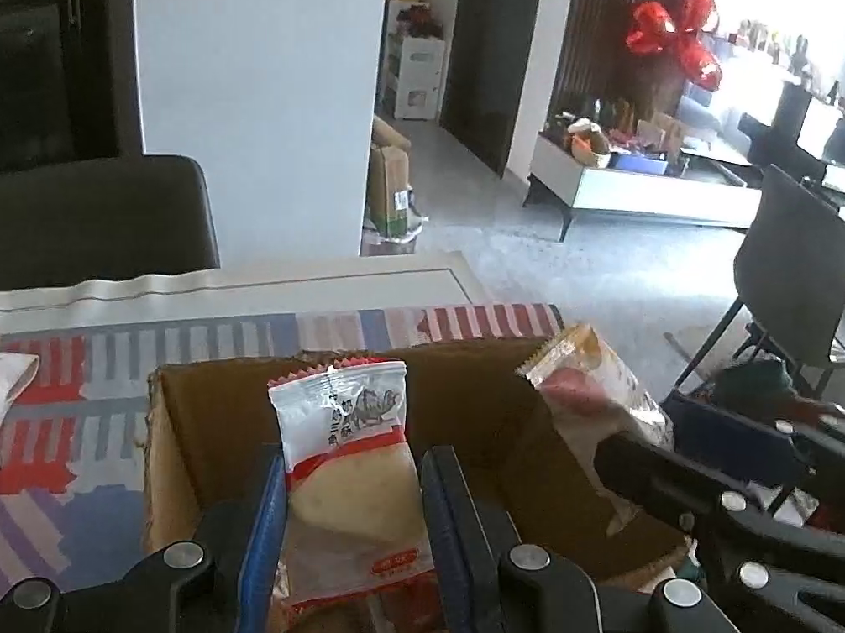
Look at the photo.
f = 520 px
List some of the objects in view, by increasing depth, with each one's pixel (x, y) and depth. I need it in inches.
- brown cardboard box: [388, 185], 56.7 in
- red balloon: [695, 61], 68.7 in
- red balloon: [653, 29], 70.3 in
- brown cardboard box: [666, 133], 81.1 in

